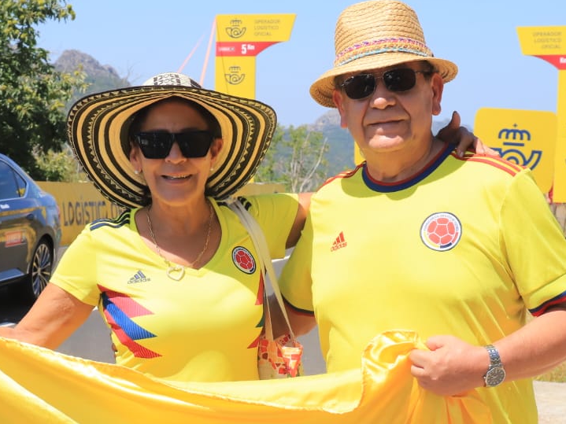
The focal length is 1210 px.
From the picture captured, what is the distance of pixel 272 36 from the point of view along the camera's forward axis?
2653 centimetres

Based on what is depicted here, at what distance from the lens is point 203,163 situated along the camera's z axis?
3304mm

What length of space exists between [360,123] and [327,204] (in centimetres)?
22

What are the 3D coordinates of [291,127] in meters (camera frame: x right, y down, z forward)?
(0.37, -3.71, 53.76)

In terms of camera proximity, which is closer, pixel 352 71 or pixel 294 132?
pixel 352 71

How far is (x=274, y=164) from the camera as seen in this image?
54.9 m

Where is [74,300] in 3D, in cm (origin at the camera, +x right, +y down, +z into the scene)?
(-57, 24, 325)

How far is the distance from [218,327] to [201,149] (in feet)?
1.68

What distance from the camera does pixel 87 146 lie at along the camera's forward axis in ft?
11.4

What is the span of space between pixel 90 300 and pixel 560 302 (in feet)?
4.09

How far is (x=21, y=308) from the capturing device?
581 inches

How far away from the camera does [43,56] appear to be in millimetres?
32569

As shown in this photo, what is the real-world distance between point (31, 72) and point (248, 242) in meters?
30.1

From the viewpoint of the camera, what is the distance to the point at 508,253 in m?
2.77

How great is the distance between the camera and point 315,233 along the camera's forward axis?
10.1 feet

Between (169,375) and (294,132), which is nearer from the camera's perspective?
(169,375)

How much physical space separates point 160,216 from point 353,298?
71 centimetres

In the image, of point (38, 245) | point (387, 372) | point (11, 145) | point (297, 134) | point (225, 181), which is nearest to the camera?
point (387, 372)

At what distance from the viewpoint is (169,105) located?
336cm

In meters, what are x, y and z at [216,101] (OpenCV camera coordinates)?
(-0.18, -0.30, 3.31)

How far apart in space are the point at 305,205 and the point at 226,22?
78.1ft

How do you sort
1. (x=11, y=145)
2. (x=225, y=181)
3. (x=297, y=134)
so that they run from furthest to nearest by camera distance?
(x=297, y=134) > (x=11, y=145) > (x=225, y=181)
